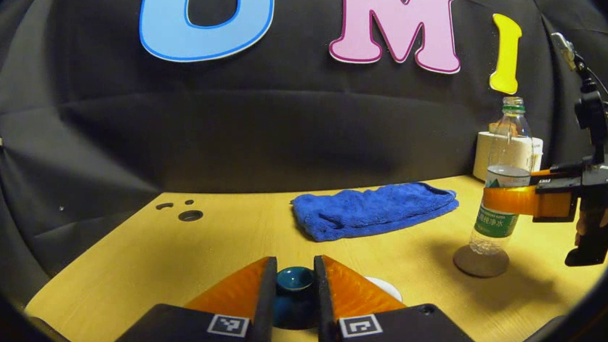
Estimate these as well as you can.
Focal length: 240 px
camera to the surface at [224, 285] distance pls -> 10.2 cm
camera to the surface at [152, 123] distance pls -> 42.7 cm
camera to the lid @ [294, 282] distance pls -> 11.9 cm
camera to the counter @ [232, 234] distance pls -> 39.4 cm
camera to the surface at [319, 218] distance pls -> 39.5 cm
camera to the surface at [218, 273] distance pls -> 28.5 cm
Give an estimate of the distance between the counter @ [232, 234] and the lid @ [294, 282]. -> 30.8 cm
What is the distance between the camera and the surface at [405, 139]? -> 52.7 cm
